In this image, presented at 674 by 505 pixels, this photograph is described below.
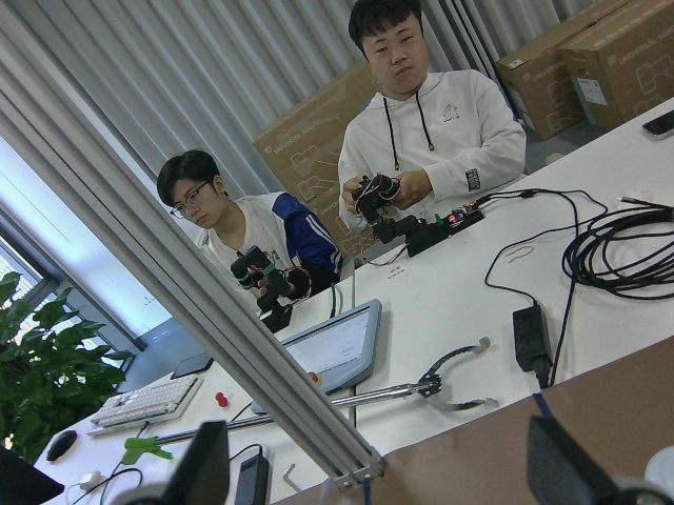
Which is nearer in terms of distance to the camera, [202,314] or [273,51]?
[202,314]

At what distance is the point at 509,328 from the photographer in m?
0.808

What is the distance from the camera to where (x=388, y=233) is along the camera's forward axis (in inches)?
46.74

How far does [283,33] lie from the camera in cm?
312.7

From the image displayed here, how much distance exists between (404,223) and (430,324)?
32.4 cm

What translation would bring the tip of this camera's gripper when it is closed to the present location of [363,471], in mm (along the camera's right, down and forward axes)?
(19, 215, 448)

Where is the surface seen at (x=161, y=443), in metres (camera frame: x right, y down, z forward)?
(-0.370, 0.399, 1.020)

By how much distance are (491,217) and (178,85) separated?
2.758 metres

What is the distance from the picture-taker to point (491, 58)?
311.9cm

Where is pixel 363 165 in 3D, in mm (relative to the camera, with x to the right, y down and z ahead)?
(77, -272, 1531)

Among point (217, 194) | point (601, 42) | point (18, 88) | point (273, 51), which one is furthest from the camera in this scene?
point (273, 51)

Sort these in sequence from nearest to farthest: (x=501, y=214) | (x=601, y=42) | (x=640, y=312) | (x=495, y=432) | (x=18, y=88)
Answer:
1. (x=18, y=88)
2. (x=495, y=432)
3. (x=640, y=312)
4. (x=501, y=214)
5. (x=601, y=42)

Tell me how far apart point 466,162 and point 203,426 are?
50.11 inches

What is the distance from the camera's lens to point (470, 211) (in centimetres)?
115.9

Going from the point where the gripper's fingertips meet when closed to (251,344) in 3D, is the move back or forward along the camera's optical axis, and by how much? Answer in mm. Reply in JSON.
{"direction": "forward", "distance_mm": 369}

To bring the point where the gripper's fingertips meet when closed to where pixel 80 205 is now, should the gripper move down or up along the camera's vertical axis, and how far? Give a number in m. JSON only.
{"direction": "up", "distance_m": 0.101}

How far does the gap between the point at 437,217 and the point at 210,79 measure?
2.530 m

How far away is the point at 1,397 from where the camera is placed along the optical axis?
2601 millimetres

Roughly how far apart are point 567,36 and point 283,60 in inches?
66.76

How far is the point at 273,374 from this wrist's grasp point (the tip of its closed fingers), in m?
0.401

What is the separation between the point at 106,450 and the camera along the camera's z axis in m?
1.311

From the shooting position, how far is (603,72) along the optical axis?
2357mm

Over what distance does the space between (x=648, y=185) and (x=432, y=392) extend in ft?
1.807

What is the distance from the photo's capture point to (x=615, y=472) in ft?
1.518

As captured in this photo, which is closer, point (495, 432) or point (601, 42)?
point (495, 432)

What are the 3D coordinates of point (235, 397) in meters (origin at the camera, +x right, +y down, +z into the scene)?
(-0.239, 0.334, 1.129)
